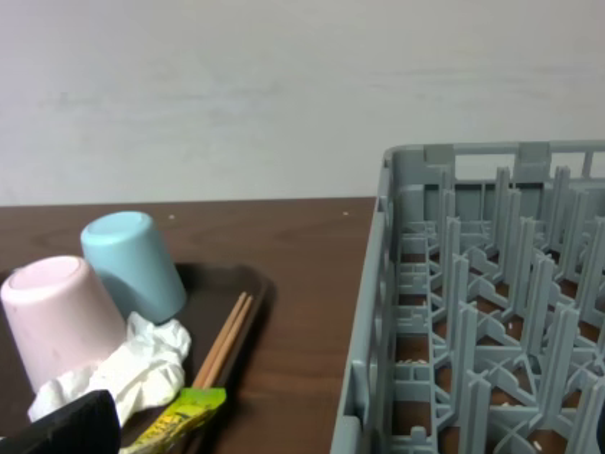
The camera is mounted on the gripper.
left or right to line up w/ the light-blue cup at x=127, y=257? Left
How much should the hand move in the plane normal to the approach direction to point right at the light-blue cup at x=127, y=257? Left: 18.8 centimetres, then down: 8.2 centimetres
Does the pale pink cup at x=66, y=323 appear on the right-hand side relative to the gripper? Nope
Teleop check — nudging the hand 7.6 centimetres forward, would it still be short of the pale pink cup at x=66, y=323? Yep
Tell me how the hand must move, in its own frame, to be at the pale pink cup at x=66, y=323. Left: 19.8 centimetres, then down: 9.8 centimetres, then forward: 19.0 centimetres
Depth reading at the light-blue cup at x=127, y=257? About 37.0 centimetres
